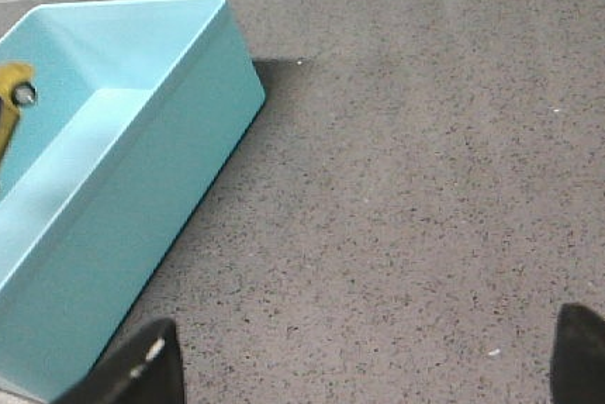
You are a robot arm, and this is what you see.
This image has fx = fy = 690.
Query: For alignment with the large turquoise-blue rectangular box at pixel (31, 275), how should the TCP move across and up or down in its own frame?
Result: left: 7.9 inches and down: 5.2 inches
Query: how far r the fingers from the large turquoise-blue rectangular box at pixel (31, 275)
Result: 14.2 inches
